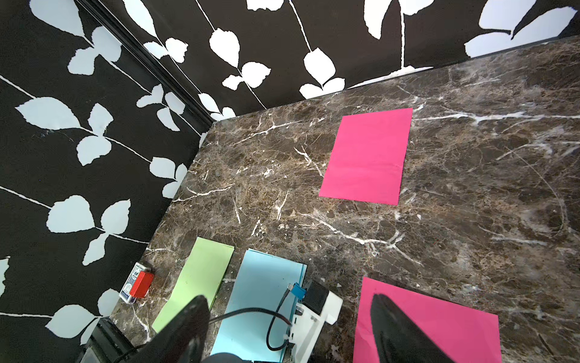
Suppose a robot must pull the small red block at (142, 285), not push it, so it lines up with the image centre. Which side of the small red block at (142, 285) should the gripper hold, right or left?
right

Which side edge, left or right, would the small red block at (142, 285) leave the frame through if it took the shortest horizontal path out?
left

